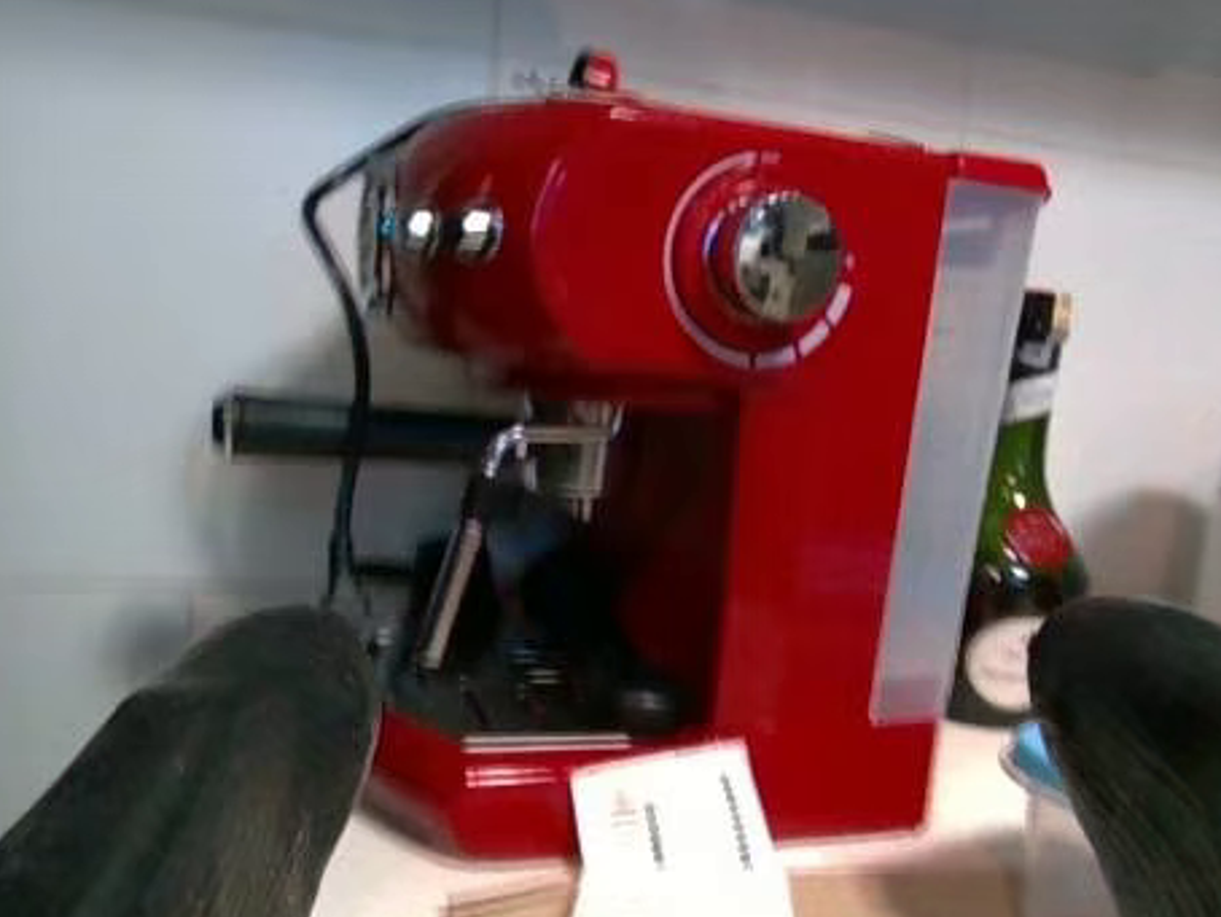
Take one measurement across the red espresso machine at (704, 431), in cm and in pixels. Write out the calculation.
Actual span: about 22.7 cm
Edges: (704, 114), (704, 740)
Apparent span = 740 - 114 = 626 px
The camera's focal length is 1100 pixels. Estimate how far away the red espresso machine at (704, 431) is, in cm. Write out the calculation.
Depth = focal length * actual span / apparent span = 1100 * 22.7 / 626 = 39.9 cm
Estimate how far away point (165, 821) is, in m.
0.063
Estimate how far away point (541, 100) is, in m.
0.369
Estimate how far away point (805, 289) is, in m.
0.371
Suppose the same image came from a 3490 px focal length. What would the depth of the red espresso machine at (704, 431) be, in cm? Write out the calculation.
Depth = focal length * actual span / apparent span = 3490 * 22.7 / 626 = 126.6 cm
